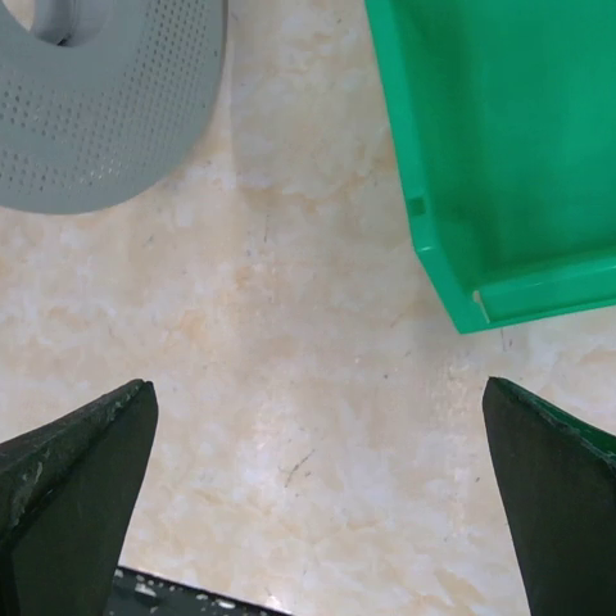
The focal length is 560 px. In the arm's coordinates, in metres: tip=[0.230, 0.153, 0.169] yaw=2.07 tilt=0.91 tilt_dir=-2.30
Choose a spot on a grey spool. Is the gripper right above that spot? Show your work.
Grey spool: at (71, 118)
Spot straight below the gripper: (441, 343)
Offset right in the image: about -0.141 m
Offset up in the image: about 0.102 m
Image right, in the arm's axes = (cos(yaw), sin(yaw)) = (cos(2.07), sin(2.07)) = (-0.479, 0.878)
Image up, in the arm's axes = (-sin(yaw), cos(yaw)) = (-0.878, -0.479)
Move = offset right * image right + offset up * image up = -0.141 * (-0.479, 0.878) + 0.102 * (-0.878, -0.479) = (-0.022, -0.173) m
Target = tip + move = (0.230, 0.153) + (-0.022, -0.173) = (0.208, -0.020) m
Distance to move = sqrt((-0.022)^2 + (-0.173)^2) = 0.174 m
Lined up (within 0.02 m)? 0.174 >= 0.02, so no
